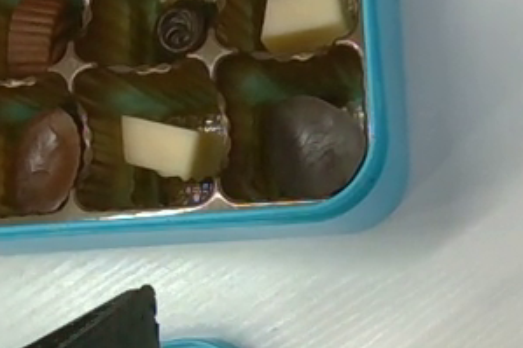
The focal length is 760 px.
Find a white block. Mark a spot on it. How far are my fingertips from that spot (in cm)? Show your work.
Where the fingertips would meet: pixel (369, 304), depth: about 15.0 cm
White block: pixel (306, 20), depth: about 23.0 cm
Ahead = object depth - fingertip depth = 23.0 - 15.0 = 8.0 cm
Right of the fingertips: about -2.0 cm
Down from the fingertips: about -7.7 cm
Total distance = sqrt(ahead^2 + right^2 + down^2) = sqrt(8.0^2 + (-2.0)^2 + (-7.7)^2) = 11.3 cm
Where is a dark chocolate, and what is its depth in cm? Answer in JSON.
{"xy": [49, 146], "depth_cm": 24.0}
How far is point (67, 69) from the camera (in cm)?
21.8
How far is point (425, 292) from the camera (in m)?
0.247
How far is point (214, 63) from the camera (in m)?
0.217
